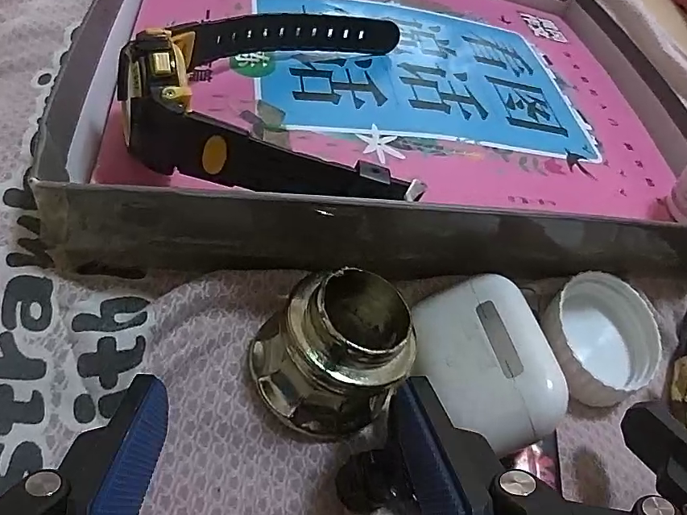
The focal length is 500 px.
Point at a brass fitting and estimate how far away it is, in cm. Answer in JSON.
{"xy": [343, 350], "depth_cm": 11.6}
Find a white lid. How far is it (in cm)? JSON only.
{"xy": [609, 334], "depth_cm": 16.3}
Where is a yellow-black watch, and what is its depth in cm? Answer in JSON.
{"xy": [166, 92], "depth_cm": 13.2}
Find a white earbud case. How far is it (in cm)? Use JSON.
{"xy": [488, 358], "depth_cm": 13.0}
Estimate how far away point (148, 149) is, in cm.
14.4
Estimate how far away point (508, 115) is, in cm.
21.1
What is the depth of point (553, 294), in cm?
16.9
